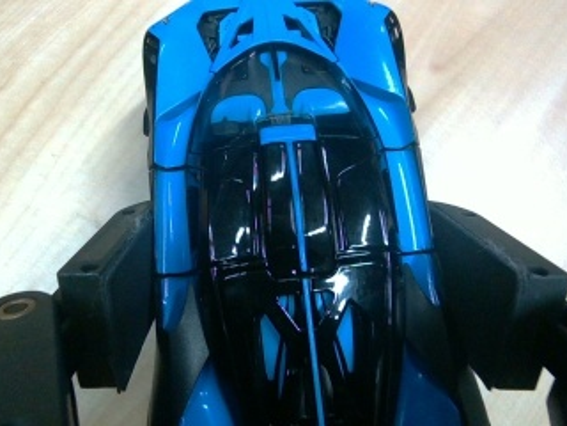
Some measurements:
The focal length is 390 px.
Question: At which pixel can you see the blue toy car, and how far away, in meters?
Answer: x=284, y=220, 0.076 meters

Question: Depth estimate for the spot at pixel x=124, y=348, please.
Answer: 0.071 meters

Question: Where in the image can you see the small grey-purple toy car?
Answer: not found

